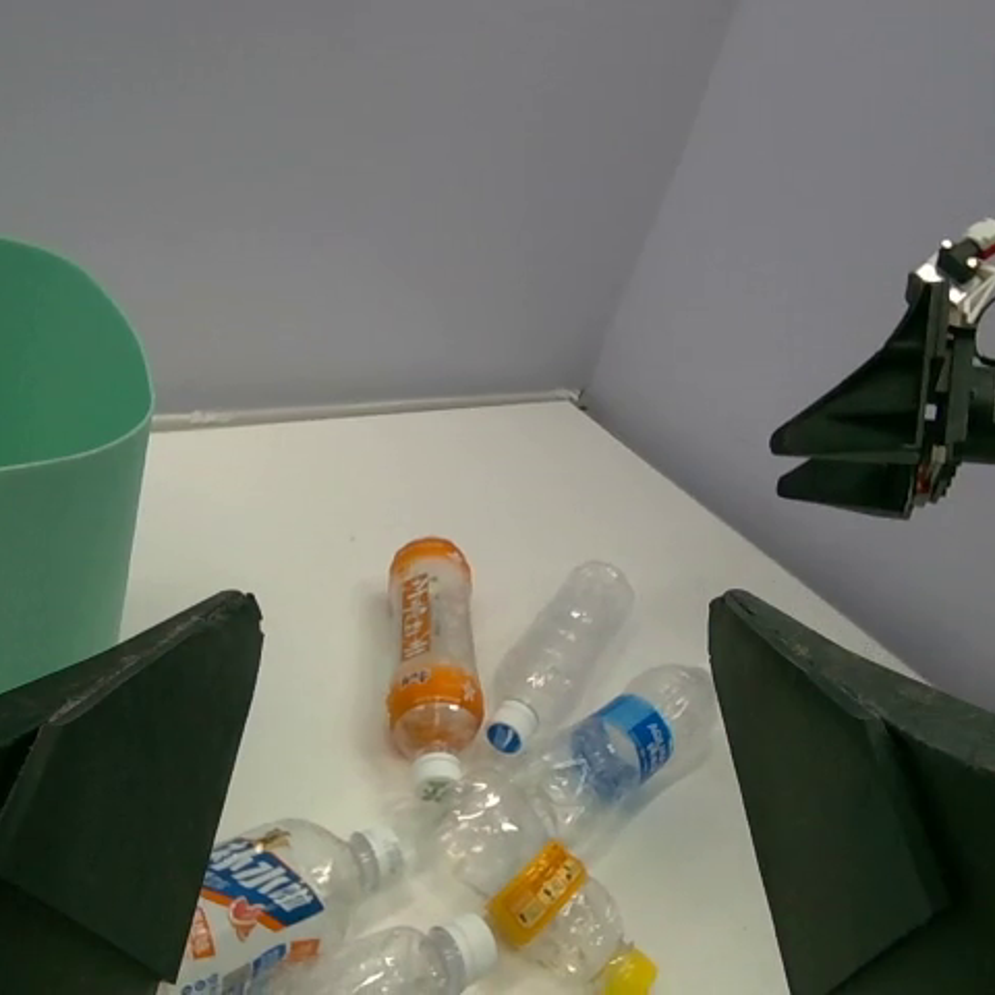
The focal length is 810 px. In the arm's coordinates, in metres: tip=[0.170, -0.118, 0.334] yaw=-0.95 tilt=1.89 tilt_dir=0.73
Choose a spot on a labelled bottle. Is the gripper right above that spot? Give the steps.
Labelled bottle: pixel (392, 962)
Where the gripper would land: below the image
Error right in the image ≈ 0.038 m
Error up in the image ≈ 0.094 m
Image right, in the arm's axes = (cos(yaw), sin(yaw)) = (cos(-0.95), sin(-0.95)) = (0.582, -0.813)
Image up, in the arm's axes = (-sin(yaw), cos(yaw)) = (0.813, 0.582)
Move = error right × image right + error up × image up = 0.038 × (0.582, -0.813) + 0.094 × (0.813, 0.582) = (0.099, 0.024) m
Target = tip + move = (0.170, -0.118) + (0.099, 0.024) = (0.269, -0.094) m
Length of the move = √(0.099² + 0.024²) = 0.102 m
Lined up (within 0.02 m)? 0.102 ≥ 0.02, so no
